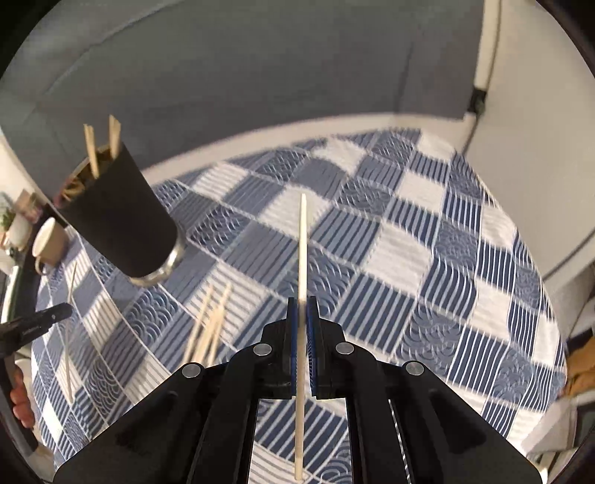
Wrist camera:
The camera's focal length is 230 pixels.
[request] how far away is the surface at x=152, y=95 from the camera in this shot
(A) 0.14 m (B) 0.28 m
[reply] B
[request] Does the surface at x=381, y=85 appear closer to the camera than the surface at x=240, y=310 in this picture?
(A) Yes (B) No
[reply] B
[request] depth check: the surface at x=384, y=114 vs the surface at x=430, y=206, which is farther
(A) the surface at x=430, y=206 (B) the surface at x=384, y=114
[reply] B
[request] what depth is the surface at x=215, y=192 at
(A) 0.19 m (B) 0.34 m
[reply] B
[request] How far away from the viewer does the surface at x=364, y=88 sit?
(A) 0.17 m (B) 0.54 m (C) 0.26 m (D) 0.37 m
[reply] D
